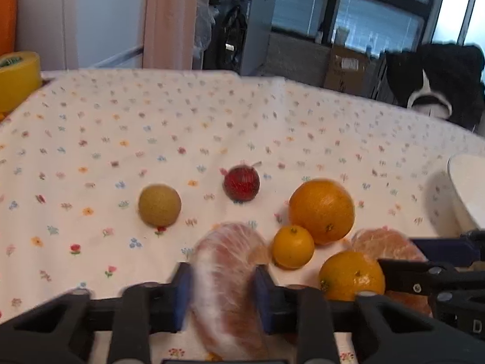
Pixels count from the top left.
(1) Were both items moved onto the same ray from the camera without changing their distances, which would be the occluded one, the small round fruit at (160,203) or the yellow tape roll?
Solution: the yellow tape roll
(2) Tracing a straight line with your finger from the small round fruit at (160,203) toward the yellow tape roll, do you move left or right?
Solution: left
(3) Would a left-to-right scan of this photo reach the yellow tape roll before the small round fruit at (160,203)?
Solution: yes
